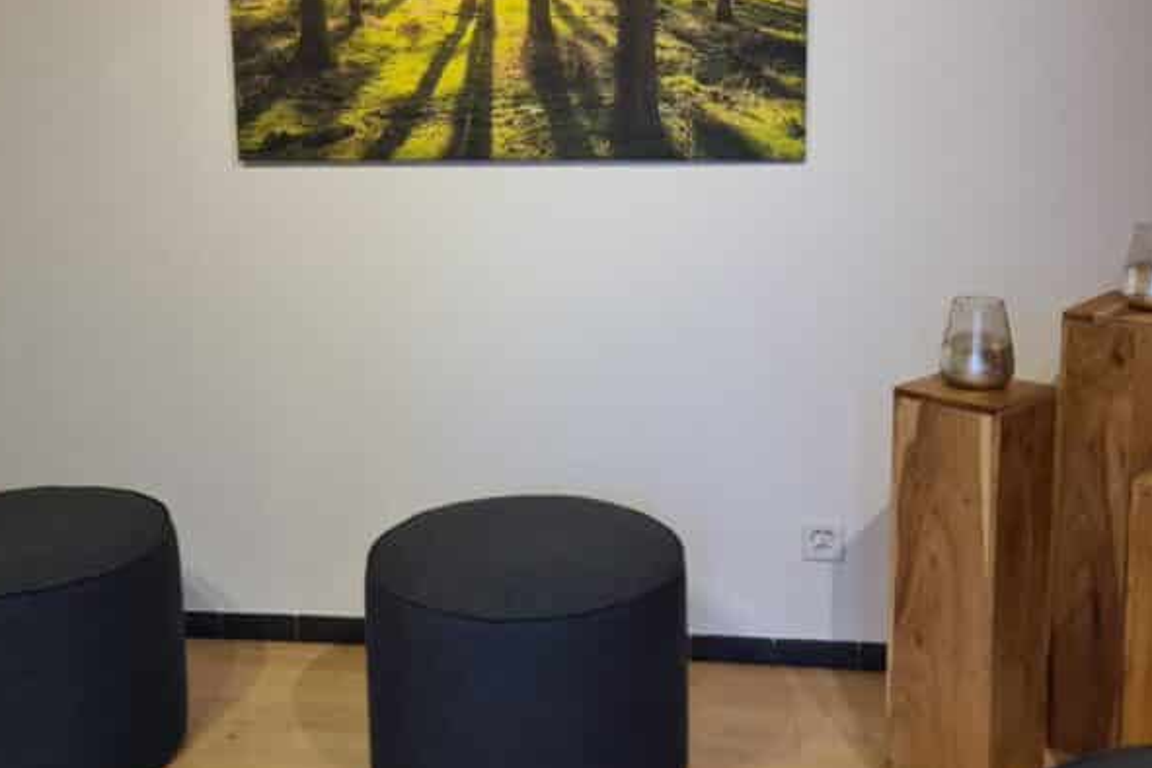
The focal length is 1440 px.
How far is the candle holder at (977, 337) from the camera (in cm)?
257.7
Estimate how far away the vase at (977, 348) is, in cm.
257.7
